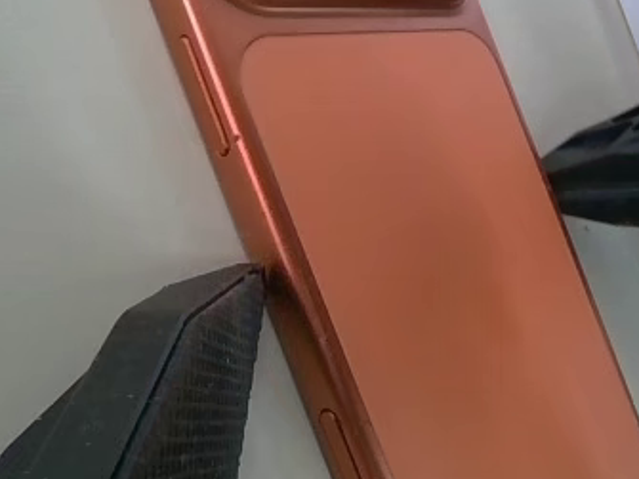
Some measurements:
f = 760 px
- Need depth of the spot at pixel (462,54) from the camera. Report lengths in centimeters. Roughly is fine.
- 15cm.
- From where this photo was taken, how far away is the spot at pixel (588,186) in centimeters? Roughly is fine.
- 16cm.
- Estimate, in the real 3D scene, the distance from the spot at pixel (275,472) to the spot at pixel (252,159). Report lengths in centimeters. Roughly is fine.
- 4cm.
- Report the point-to-point distance between the spot at pixel (269,281) and the spot at pixel (588,186). Report lengths in centimeters. Roughly is fine.
- 8cm.
- What's the camera depth reading for the spot at pixel (269,281) in centimeters? Roughly is fine.
- 11cm.
- Which one is closer to the lens, the spot at pixel (559,35) or the spot at pixel (252,159), in this image?
- The spot at pixel (252,159).
- How far does the spot at pixel (294,418) lie from the point of view of this shot in centimeters? Roughly is fine.
- 11cm.
- Calculate the distance from the spot at pixel (462,54) to the spot at pixel (559,35). Report lengths in centimeters. Roughly is fine.
- 7cm.
